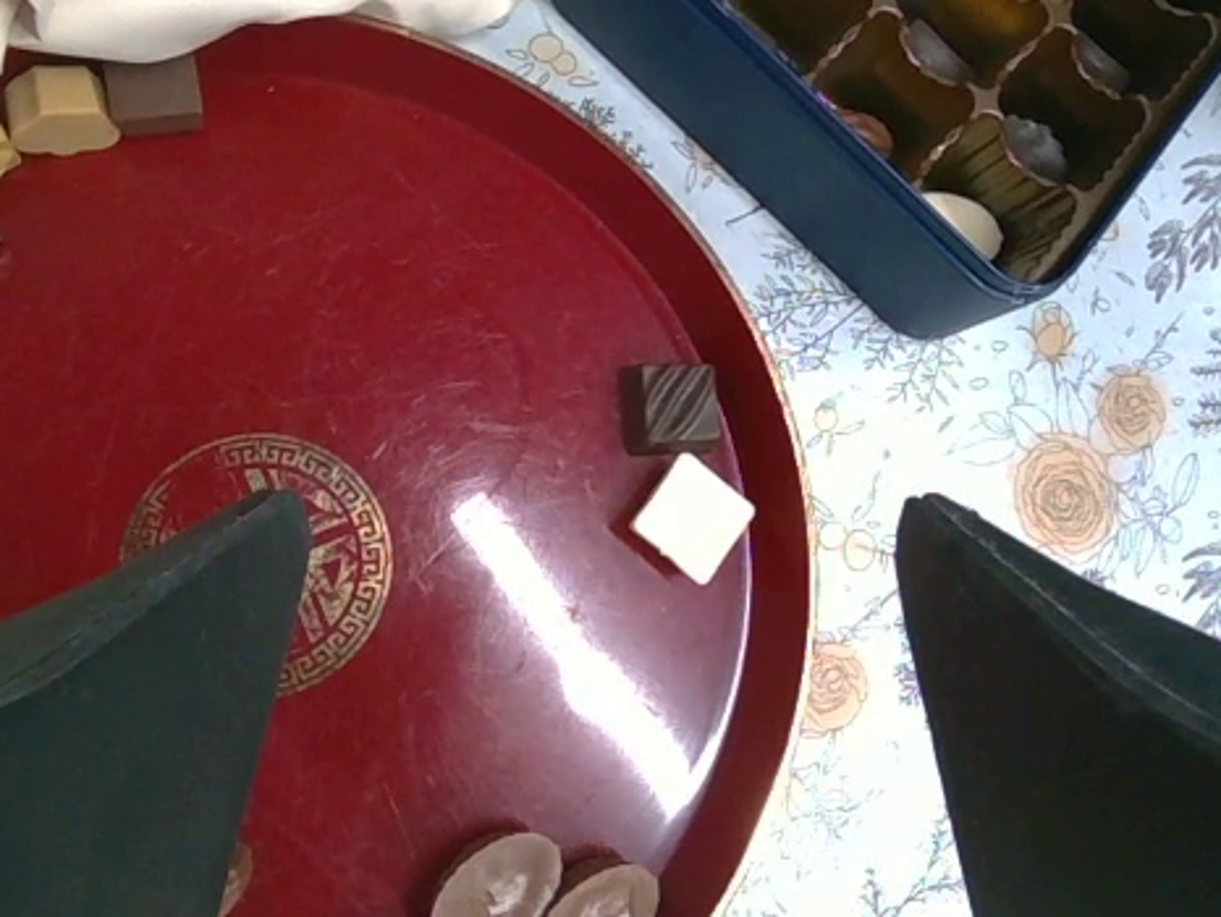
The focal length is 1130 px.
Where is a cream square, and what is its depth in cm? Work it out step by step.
Position in the image: (693, 514)
Opposite edges: (655, 490), (732, 545)
Apparent size = sqrt((732 - 655)^2 + (545 - 490)^2) = 95 px
Actual size ≈ 2.7 cm
Depth = focal length * actual size / apparent size = 1130 * 2.7 / 95 = 32.1 cm
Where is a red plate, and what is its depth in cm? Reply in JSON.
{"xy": [323, 297], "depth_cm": 31.6}
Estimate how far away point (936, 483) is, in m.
0.360
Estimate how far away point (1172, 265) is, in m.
0.399
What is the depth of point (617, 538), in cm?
32.4
